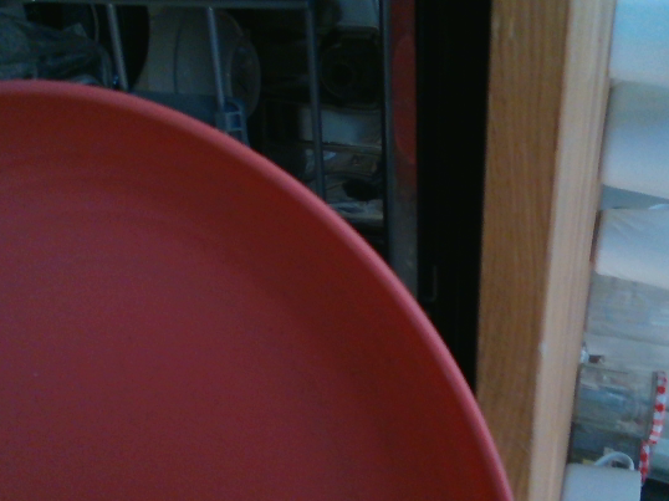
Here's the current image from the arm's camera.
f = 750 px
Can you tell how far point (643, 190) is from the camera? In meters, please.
0.610

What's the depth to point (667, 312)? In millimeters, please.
880

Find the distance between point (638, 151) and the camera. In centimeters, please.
58.1

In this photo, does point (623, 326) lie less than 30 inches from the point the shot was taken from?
no

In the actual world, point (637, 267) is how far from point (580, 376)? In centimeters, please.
23.6

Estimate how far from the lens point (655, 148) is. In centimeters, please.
57.4

